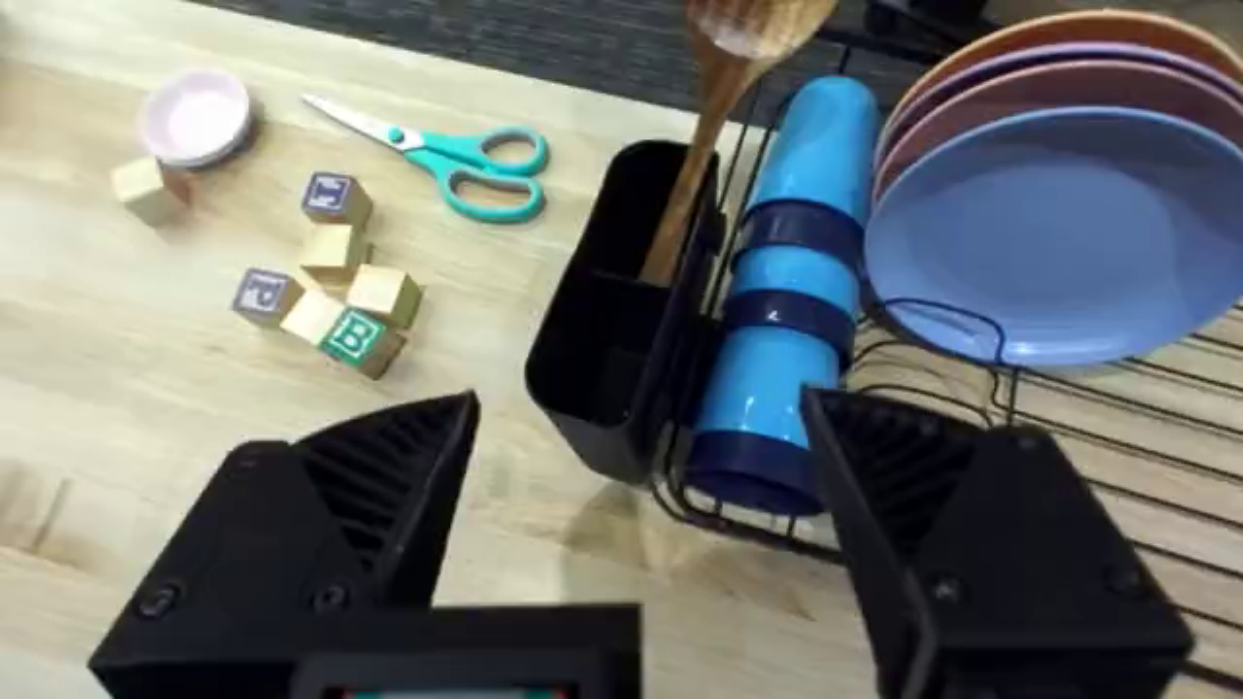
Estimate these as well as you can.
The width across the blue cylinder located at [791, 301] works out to 65 mm.
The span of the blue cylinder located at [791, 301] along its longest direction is 260 mm.
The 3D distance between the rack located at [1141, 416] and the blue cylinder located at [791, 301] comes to 245 mm.
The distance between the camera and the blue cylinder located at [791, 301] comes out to 363 mm.
